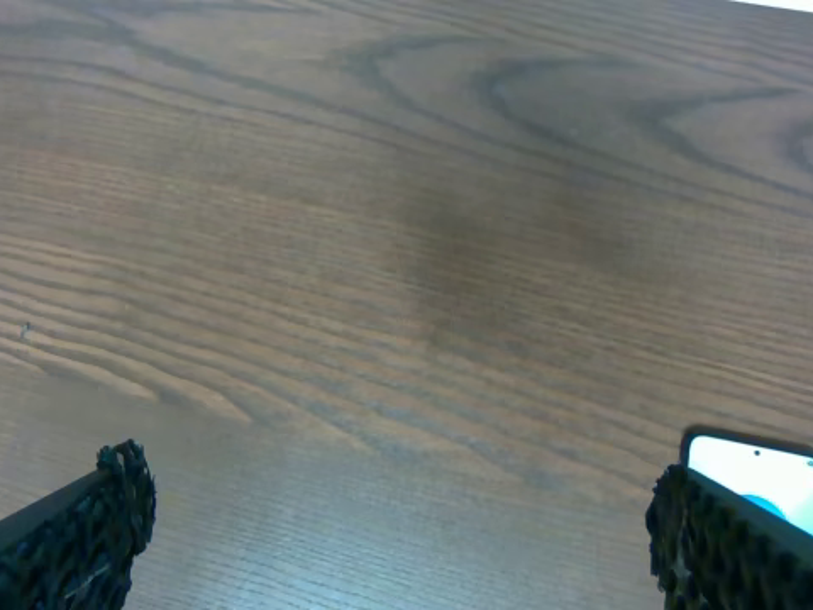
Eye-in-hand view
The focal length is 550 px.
Input: how far sideways is the phone located at (774, 471) from the tool tip
Roughly is fine. Answer in a sentence.
Output: I'd say 20 cm right.
Input: how far is the phone located at (774, 471) in front of gripper along the direction its pointing
Roughly is fine. Tell me briefly.
Output: Roughly 16 cm.
